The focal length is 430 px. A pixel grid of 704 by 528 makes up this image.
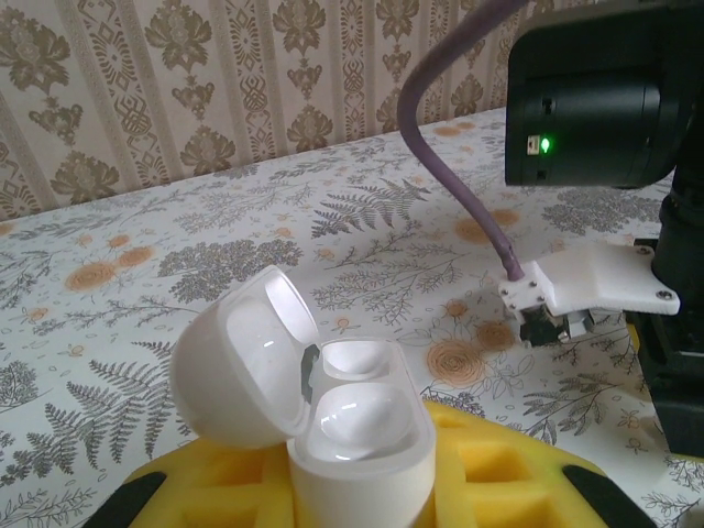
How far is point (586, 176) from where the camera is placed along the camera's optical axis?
0.175m

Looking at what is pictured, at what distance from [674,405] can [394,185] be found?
37.0 centimetres

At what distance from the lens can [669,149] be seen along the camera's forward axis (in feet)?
0.521

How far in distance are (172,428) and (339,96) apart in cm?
47.5

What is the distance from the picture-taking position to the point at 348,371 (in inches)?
3.57

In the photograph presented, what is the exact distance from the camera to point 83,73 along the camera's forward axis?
1.433ft

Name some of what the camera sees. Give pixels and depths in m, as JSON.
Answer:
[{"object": "white charging case", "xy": [358, 446], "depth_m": 0.061}]

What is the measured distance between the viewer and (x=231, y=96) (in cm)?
52.0

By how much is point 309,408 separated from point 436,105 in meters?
0.684

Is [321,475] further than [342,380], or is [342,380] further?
[342,380]

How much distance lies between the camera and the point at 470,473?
68mm

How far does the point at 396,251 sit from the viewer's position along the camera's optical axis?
406 millimetres

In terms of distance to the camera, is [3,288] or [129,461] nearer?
[129,461]

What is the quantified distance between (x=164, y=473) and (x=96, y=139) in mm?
515

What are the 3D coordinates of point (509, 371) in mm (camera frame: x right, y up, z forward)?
(106, -73, 293)

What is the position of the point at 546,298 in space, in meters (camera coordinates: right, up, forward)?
(0.091, -0.016, 0.203)

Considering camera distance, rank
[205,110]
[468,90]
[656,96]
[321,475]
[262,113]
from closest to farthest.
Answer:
[321,475], [656,96], [205,110], [262,113], [468,90]

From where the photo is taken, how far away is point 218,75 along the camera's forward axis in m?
0.500
